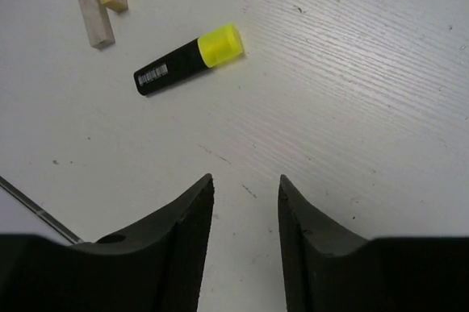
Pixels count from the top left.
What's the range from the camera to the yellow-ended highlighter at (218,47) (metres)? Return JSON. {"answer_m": 0.255}
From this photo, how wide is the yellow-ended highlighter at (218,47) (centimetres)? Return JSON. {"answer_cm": 2.5}
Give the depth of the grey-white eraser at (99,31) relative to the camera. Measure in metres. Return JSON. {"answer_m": 0.295}
